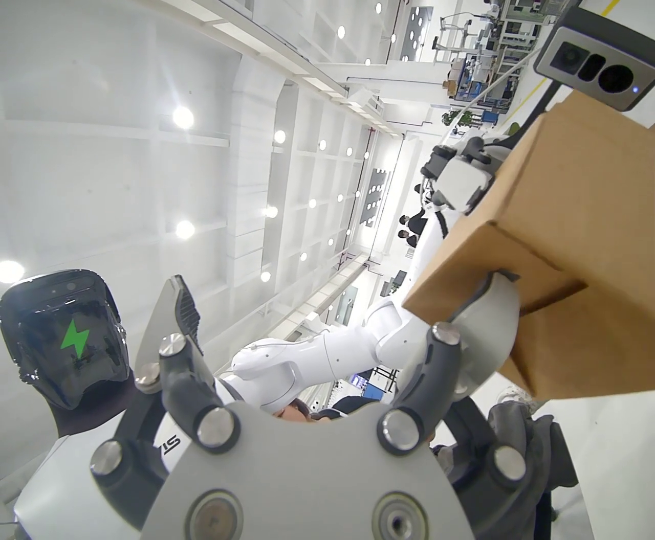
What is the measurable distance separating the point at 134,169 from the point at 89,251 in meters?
1.106

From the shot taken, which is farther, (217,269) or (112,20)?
(217,269)

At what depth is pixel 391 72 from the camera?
3.494 metres

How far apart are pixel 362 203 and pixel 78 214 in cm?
483.2

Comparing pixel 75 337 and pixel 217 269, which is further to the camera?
pixel 217 269

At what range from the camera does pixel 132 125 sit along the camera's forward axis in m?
2.661

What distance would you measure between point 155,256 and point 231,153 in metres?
1.820

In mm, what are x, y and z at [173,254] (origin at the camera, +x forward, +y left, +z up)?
(3434, 2186, 6)

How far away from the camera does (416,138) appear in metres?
4.537

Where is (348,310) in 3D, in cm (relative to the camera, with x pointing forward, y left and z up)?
(585.9, -55.6, -132.0)

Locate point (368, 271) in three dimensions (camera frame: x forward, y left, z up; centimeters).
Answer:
(571.3, -100.7, -38.7)

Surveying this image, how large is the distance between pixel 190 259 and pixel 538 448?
405.9cm

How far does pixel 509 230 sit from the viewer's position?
0.080 metres

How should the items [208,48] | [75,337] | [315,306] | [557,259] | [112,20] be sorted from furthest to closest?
[315,306] > [208,48] > [112,20] > [75,337] > [557,259]

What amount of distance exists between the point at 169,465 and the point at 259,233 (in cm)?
411.0

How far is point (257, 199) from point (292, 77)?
73.86 inches

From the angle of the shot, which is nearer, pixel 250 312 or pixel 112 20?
pixel 112 20

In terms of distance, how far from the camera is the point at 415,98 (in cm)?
348.9

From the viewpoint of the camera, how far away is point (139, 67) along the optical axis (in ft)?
8.244

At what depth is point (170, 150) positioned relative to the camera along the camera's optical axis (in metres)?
3.020

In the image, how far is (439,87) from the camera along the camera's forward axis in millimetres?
3272

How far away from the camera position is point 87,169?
2.482 metres

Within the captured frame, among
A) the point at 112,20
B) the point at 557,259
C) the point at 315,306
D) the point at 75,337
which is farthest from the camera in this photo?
the point at 315,306
